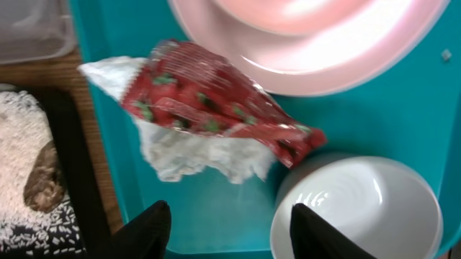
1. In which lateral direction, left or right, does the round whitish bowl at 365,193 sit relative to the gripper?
Right.
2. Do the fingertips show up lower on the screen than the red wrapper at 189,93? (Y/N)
Y.
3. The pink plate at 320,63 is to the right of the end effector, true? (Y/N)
Y.
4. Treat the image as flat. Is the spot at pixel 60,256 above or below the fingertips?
Below.
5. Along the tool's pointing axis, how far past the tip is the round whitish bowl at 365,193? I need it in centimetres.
9.3 cm.
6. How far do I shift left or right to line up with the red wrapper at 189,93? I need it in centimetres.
2.6 cm to the left.
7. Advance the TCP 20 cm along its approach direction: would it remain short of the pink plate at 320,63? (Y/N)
N.
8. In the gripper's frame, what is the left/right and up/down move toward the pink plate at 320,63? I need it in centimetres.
6.8 cm to the right / 4.0 cm up.
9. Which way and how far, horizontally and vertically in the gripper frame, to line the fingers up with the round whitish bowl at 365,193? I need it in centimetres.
12.2 cm to the right / 7.1 cm down.
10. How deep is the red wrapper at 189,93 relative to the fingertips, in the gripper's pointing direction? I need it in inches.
2.9 in.
